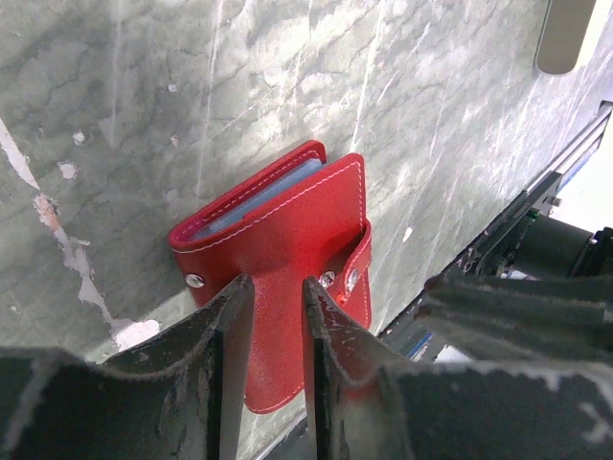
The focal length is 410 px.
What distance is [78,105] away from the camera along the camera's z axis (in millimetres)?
99

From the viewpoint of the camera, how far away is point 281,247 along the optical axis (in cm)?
15.1

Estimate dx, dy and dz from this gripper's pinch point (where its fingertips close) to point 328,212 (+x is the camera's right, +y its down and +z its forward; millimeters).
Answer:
(19, -25, 11)

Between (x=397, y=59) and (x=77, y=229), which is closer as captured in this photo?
(x=77, y=229)

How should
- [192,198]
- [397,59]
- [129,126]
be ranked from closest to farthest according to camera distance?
[129,126] < [192,198] < [397,59]

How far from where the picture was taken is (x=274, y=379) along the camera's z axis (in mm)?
181

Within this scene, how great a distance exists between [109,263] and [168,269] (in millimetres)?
21

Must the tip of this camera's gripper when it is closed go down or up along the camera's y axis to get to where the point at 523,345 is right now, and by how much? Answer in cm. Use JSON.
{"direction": "down", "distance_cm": 1.8}

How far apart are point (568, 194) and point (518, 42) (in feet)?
1.254

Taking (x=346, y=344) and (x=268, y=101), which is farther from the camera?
(x=268, y=101)

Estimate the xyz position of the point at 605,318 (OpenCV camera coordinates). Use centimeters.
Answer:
(8.8, 2.6, 12.3)

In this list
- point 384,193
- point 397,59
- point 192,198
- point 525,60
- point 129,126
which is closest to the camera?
point 129,126

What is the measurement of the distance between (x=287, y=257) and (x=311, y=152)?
0.043 m

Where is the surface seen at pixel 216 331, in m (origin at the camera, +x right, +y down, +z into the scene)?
(-0.020, 0.022, 0.091)

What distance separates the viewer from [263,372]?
0.575 feet

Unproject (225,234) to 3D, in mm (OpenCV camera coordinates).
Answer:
(-26, 1, 133)

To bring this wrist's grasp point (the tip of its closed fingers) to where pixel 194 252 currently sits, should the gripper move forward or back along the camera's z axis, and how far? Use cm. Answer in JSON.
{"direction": "back", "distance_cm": 1.8}

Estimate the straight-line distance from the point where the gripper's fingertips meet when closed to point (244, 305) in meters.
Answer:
0.022

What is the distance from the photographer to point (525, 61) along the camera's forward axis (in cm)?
29.1

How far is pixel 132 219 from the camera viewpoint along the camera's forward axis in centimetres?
12.2

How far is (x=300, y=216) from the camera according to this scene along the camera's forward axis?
0.150 metres

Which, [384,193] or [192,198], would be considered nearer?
[192,198]

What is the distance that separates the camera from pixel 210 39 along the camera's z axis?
0.118 meters

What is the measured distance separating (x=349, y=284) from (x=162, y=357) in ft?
0.372

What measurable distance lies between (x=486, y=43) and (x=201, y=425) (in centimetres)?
25.1

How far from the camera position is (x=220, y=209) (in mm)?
140

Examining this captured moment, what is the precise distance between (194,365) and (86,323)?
72 millimetres
